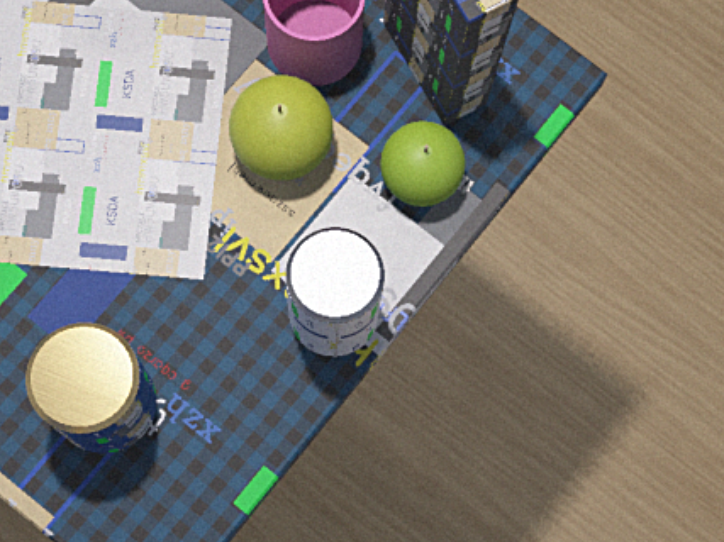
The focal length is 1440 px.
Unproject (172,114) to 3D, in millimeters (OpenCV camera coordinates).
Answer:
(-145, -120, 1105)

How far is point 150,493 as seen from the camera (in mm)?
1033

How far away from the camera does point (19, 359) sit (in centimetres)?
105.5

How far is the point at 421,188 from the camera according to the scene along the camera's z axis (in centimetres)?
104.6

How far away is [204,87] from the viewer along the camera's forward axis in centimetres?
111.1

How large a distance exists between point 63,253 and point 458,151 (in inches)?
11.92

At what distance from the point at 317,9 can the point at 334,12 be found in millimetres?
13

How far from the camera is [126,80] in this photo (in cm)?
111.1

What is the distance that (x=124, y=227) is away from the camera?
3.549 feet

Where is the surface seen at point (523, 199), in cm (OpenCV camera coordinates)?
(23.3, -10.4, 208.2)

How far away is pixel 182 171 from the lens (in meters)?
1.094

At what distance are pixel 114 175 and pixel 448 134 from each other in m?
0.254

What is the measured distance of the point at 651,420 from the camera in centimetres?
200.5

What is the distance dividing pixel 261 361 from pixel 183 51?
252 millimetres
